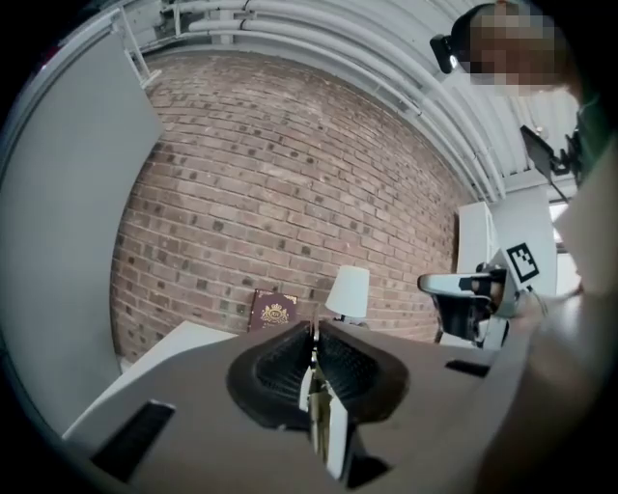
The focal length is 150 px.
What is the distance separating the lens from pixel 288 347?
7.1 cm

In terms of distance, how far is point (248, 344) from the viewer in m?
0.062

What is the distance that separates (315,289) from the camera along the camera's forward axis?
1.993 feet

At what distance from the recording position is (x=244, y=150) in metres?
0.540

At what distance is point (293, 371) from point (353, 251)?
25.06 inches

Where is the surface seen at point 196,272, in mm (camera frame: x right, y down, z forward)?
(-437, 101, 470)

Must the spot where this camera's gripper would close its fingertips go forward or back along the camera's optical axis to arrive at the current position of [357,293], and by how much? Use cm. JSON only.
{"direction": "forward", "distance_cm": 37.0}

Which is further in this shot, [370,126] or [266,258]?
[370,126]

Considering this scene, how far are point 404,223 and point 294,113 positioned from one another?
0.883 m

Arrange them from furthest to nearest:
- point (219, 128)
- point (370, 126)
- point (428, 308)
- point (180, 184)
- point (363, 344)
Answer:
point (428, 308)
point (370, 126)
point (219, 128)
point (180, 184)
point (363, 344)

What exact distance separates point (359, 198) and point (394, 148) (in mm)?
563

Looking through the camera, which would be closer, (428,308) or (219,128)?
(219,128)

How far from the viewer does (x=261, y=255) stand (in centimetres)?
54.8

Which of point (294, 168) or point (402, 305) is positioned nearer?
point (294, 168)

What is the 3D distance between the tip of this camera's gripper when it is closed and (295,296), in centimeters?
45.7

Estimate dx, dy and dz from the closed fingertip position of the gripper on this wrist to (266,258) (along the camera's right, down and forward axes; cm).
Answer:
(-17.9, -0.7, 44.4)

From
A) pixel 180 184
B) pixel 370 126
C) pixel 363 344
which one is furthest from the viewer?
pixel 370 126

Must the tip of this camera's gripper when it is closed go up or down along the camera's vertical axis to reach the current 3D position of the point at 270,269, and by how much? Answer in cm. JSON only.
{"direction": "down", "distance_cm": 3.9}

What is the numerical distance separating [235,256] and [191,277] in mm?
196

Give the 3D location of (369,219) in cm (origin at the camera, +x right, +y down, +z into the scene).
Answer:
(30.0, -13.8, 70.7)

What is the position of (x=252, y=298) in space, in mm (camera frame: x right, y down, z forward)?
(-227, 205, 528)

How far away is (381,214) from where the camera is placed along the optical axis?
28.93 inches

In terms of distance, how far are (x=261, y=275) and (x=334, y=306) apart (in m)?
0.299

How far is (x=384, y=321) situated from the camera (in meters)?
0.725

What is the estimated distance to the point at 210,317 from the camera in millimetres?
472

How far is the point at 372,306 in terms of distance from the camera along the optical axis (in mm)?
697

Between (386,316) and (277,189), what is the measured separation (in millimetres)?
874
